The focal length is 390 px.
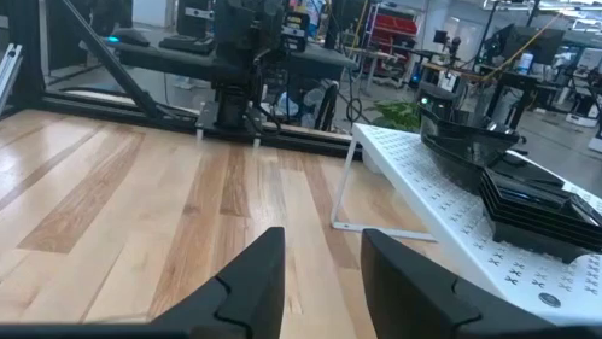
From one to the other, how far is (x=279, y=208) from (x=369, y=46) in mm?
3861

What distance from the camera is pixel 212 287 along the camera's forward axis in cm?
7.0

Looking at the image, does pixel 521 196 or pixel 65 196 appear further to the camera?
pixel 65 196

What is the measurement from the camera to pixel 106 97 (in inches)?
29.88

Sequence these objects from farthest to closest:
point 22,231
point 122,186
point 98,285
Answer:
point 122,186 → point 22,231 → point 98,285

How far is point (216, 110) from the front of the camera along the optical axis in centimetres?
77.8

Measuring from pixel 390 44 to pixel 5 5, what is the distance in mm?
3817

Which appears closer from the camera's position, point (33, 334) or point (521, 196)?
point (33, 334)

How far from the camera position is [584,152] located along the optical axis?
16.005 ft

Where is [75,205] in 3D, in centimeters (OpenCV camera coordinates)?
(-24.7, 4.0, 42.0)

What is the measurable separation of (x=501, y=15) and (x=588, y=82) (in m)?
1.274

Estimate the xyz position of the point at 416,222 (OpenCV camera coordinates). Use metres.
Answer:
(0.167, 0.077, 0.576)

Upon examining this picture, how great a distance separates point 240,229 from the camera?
45.2cm

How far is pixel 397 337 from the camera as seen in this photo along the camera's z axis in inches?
3.18

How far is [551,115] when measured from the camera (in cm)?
480.6

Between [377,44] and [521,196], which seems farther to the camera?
[377,44]

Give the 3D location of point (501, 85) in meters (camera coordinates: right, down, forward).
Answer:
(2.068, -0.871, 4.152)

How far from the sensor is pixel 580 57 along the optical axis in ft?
14.141

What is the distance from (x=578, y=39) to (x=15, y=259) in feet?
17.382

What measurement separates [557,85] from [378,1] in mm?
2118

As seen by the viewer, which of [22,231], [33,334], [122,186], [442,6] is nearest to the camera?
[33,334]

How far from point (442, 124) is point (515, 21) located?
4.475 meters

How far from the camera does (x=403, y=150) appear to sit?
1.306 ft
